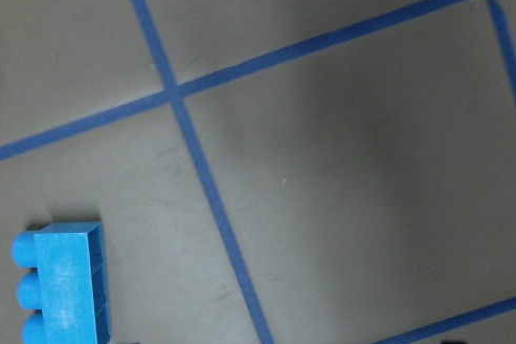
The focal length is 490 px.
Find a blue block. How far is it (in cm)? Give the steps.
Pixel: (62, 287)
Opposite edges: (18, 295), (104, 289)
Span in the image = √((104 − 18)² + (295 − 289)²) = 86 px
Real span ≈ 6.1 cm
Depth = focal length × real span ÷ span in the image = 490 × 6.1 ÷ 86 = 34.8 cm
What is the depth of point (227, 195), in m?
0.368
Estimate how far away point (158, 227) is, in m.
0.371
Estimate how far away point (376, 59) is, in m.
0.354
